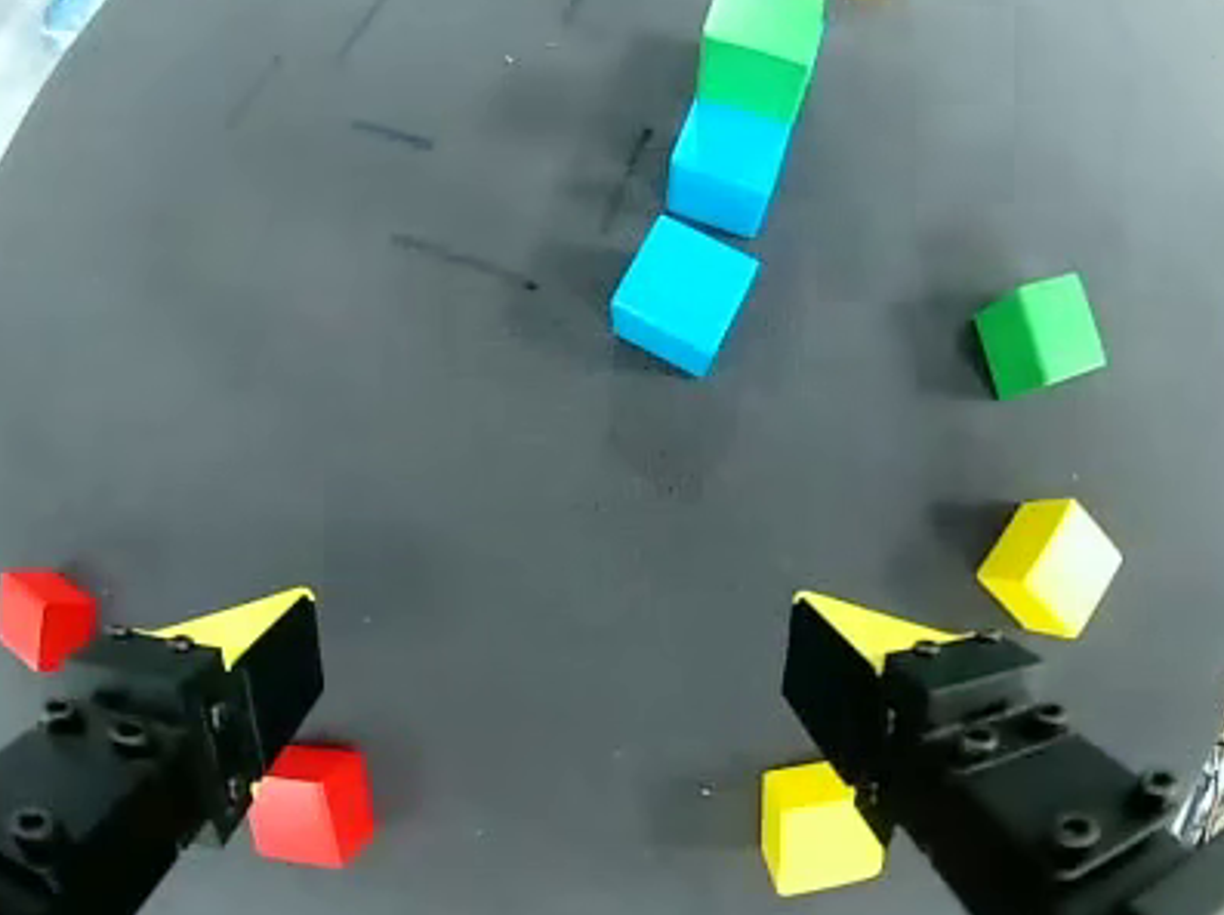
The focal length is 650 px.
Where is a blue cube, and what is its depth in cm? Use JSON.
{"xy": [682, 291], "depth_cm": 16.5}
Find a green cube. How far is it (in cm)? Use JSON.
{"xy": [1037, 334], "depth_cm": 15.0}
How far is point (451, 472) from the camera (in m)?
0.191
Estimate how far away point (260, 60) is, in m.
0.243
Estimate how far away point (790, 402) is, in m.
0.184
